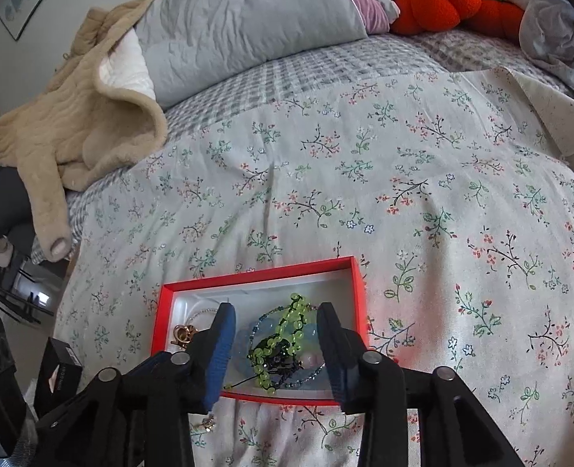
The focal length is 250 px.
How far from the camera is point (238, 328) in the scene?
0.19 m

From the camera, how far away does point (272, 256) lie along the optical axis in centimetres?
25.4

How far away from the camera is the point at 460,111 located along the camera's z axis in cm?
26.6

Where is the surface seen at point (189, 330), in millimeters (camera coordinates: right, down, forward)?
(-86, 85, 200)

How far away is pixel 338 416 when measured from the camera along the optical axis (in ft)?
0.50

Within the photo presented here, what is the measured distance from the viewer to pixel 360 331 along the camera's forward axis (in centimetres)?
13.4

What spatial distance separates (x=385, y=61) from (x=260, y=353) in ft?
1.58

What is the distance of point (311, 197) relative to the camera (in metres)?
0.28

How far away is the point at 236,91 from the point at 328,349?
1.792 ft

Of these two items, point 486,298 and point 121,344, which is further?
point 121,344

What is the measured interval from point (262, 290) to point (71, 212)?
2.933ft

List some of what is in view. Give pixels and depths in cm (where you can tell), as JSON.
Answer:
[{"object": "bed", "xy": [428, 197], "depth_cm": 22.1}, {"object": "green beads", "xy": [281, 346], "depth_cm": 15.4}, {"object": "red box", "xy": [357, 292], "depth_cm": 14.8}, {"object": "blue bracelet", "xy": [250, 331]}]

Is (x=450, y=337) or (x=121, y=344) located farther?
(x=121, y=344)

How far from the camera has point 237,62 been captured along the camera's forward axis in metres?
0.54

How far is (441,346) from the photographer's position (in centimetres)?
15.1

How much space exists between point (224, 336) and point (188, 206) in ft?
1.13

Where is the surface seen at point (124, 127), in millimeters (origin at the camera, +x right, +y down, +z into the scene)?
(-480, -326, 595)

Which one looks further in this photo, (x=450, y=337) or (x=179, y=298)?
(x=179, y=298)
